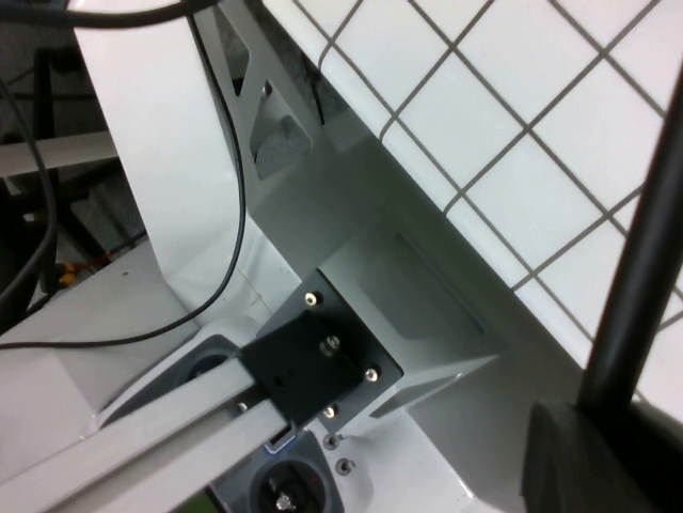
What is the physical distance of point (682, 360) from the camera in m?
0.313
